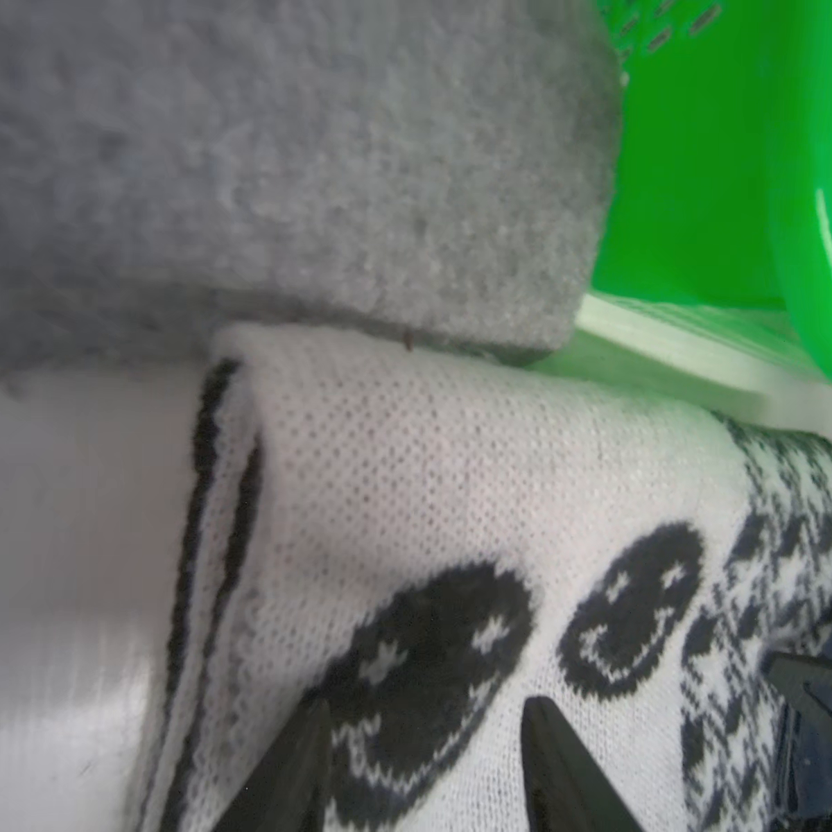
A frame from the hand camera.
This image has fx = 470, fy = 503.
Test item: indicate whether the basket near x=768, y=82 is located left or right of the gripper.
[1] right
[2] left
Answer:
1
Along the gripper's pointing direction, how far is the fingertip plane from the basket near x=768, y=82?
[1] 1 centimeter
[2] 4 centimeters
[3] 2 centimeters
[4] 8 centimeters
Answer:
2
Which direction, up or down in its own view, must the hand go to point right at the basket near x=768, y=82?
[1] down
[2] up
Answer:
2
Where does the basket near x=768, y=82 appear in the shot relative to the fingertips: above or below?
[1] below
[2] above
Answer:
2
